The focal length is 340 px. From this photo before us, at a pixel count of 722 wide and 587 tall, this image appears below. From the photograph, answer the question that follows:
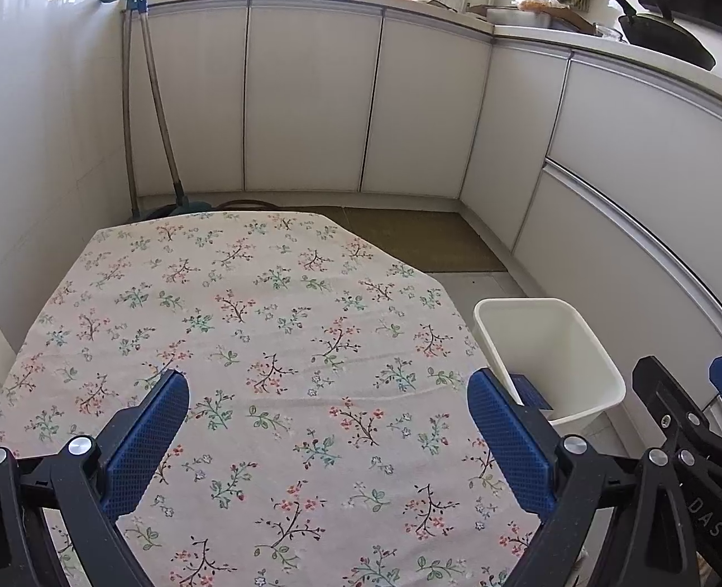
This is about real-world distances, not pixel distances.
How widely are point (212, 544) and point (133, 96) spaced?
1.161 metres

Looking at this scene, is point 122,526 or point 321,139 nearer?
point 122,526

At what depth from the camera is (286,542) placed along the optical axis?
0.740 feet

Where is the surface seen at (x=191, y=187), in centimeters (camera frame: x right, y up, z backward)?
(-57.6, 36.1, -104.0)

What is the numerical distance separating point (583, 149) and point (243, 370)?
0.880 meters

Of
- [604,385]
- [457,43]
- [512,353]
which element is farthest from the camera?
[457,43]

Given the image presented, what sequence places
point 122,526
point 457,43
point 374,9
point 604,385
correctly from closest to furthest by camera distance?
point 122,526 < point 604,385 < point 374,9 < point 457,43

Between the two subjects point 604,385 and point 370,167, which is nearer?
point 604,385

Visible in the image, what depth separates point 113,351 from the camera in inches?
13.09

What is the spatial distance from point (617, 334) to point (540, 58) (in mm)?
774

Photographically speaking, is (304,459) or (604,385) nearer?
(304,459)

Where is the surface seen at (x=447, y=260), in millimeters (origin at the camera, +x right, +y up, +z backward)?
(283, 105, -1097)

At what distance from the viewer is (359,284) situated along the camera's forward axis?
505 millimetres

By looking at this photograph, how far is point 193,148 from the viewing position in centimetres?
95.4

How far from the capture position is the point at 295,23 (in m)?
0.776

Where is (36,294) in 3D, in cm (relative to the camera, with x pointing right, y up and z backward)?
(-64.3, -1.1, -45.7)

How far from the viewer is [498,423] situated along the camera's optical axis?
90 mm

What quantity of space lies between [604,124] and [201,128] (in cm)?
114.6

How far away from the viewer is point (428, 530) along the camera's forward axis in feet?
0.818

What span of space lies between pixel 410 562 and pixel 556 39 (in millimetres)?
1100

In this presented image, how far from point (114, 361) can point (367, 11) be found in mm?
1097

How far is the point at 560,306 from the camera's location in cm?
54.1

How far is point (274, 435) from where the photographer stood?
1.001 feet
